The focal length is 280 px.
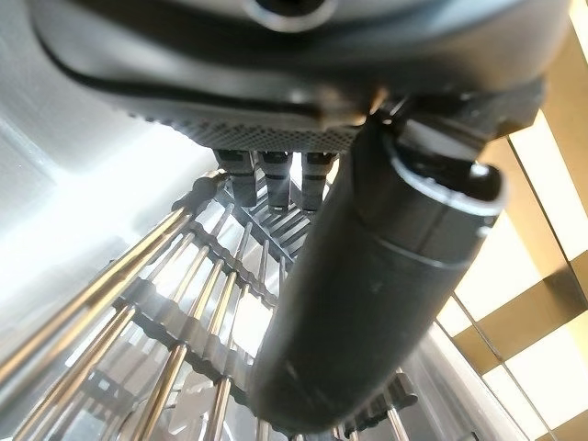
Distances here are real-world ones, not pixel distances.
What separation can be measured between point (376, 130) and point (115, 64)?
0.049 metres

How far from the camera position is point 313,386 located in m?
0.071

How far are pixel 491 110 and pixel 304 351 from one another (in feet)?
0.212

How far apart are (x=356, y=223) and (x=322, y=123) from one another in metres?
0.024

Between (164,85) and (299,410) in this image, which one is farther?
(299,410)

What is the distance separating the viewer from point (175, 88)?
54 mm

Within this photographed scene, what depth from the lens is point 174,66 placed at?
0.049 metres

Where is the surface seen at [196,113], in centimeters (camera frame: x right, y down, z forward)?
(-2.4, -2.6, 6.2)

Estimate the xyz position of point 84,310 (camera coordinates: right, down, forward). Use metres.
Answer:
(-0.053, 0.019, 0.067)

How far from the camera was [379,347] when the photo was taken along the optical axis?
6.4 centimetres

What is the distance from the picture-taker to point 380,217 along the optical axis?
54 mm

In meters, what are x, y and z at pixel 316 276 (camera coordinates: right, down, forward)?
(0.002, 0.010, 0.063)

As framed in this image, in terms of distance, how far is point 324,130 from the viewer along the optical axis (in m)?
0.067

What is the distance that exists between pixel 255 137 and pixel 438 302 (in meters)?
0.058

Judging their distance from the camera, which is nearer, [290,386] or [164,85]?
[164,85]

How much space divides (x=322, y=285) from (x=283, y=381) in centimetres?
3.2

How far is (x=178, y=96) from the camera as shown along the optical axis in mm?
56

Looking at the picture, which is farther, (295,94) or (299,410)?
(299,410)

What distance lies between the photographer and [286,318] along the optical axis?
0.236 feet

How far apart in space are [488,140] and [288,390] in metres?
0.075

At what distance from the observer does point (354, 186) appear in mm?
57
